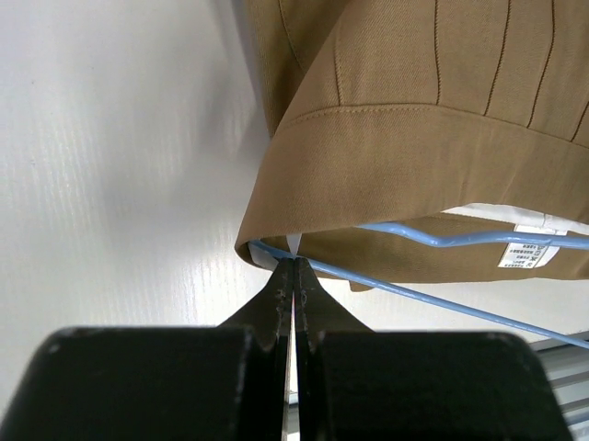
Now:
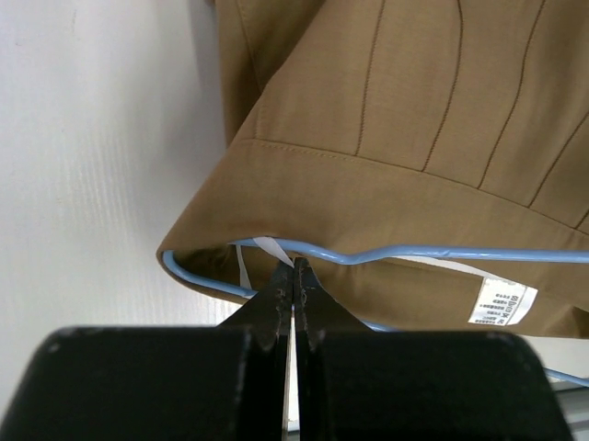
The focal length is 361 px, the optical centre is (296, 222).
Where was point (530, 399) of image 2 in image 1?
on the gripper
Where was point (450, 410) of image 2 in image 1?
on the gripper
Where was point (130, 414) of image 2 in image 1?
on the gripper
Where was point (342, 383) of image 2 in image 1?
on the gripper
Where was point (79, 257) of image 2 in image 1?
[78, 226]
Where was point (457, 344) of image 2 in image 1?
on the gripper
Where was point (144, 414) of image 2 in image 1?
on the gripper
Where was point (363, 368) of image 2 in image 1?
on the gripper
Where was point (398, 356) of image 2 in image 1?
on the gripper
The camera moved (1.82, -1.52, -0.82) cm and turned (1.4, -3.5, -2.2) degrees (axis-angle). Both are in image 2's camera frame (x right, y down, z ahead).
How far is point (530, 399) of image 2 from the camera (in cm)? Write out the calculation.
Match in image 1: it moves with the camera, so can't triangulate
Depth ≈ 3.1 cm
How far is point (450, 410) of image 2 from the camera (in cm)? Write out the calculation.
Match in image 1: it moves with the camera, so can't triangulate
Depth ≈ 3.0 cm
